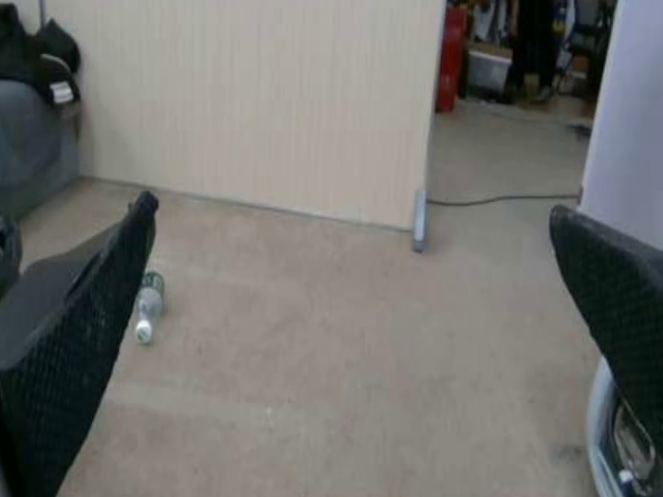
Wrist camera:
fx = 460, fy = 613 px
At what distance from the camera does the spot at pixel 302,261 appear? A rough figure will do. 126 centimetres
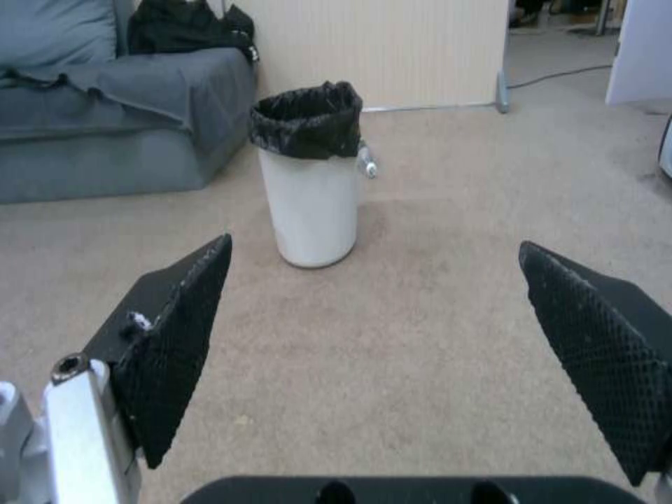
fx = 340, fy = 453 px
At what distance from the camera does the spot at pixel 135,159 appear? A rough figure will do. 113 centimetres
